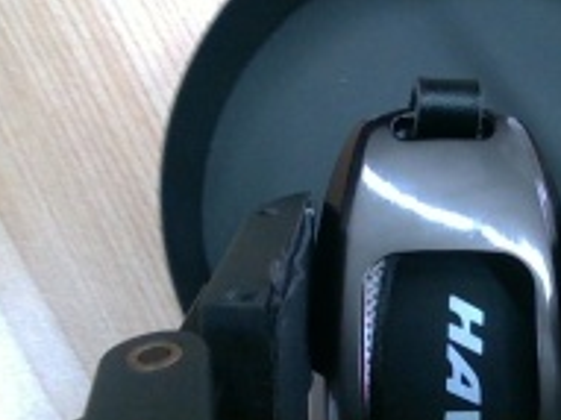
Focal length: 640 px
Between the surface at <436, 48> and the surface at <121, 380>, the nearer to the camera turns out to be the surface at <121, 380>.
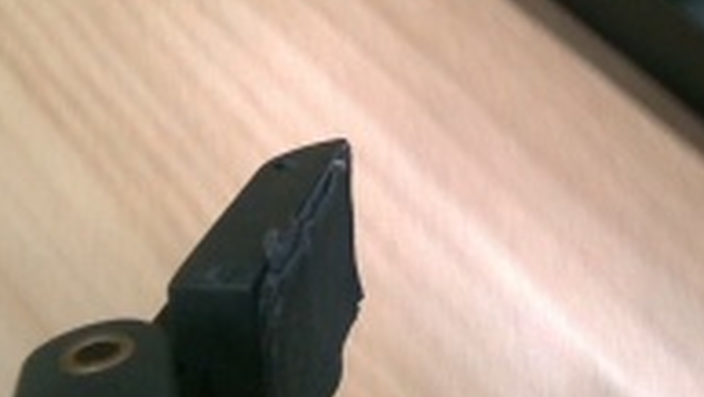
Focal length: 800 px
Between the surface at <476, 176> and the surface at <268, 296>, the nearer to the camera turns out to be the surface at <268, 296>.
